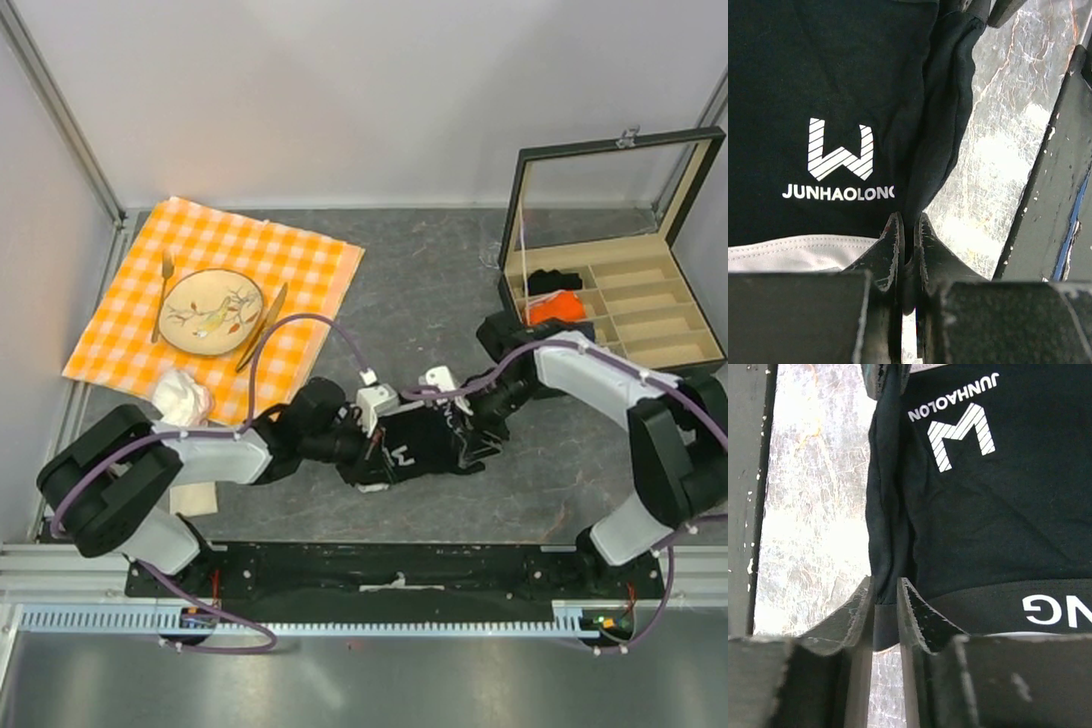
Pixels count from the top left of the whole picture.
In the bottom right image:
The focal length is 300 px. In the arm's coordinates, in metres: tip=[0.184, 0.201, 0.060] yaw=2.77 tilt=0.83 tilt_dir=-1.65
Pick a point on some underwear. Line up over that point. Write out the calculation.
Underwear: pixel (1012, 493)
Where the gripper would land: (900, 578)
Gap right in the image ≈ 0.062 m
Gap up in the image ≈ 0.049 m
Image right, in the arm's axes = (cos(yaw), sin(yaw)) = (cos(2.77), sin(2.77)) = (-0.932, 0.363)
Image up, in the arm's axes = (-sin(yaw), cos(yaw)) = (-0.363, -0.932)
Move = gap right × image right + gap up × image up = 0.062 × (-0.932, 0.363) + 0.049 × (-0.363, -0.932) = (-0.076, -0.023) m
Goal = tip + move = (0.184, 0.201) + (-0.076, -0.023) = (0.108, 0.178) m
Distance to move = √((-0.076)² + (-0.023)²) = 0.079 m
Lined up already (within 0.02 m)? 0.079 ≥ 0.02, so no
